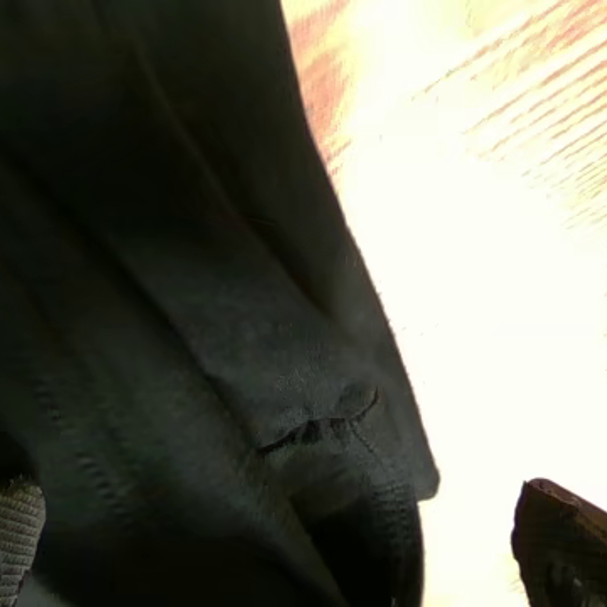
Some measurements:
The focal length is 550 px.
gripper advance to level with the black cloth at x=34, y=171 (centimeters) = 6
the black cloth at x=34, y=171 alignment move from the tool axis (centimeters; positive means right and up) = (-6, 4)
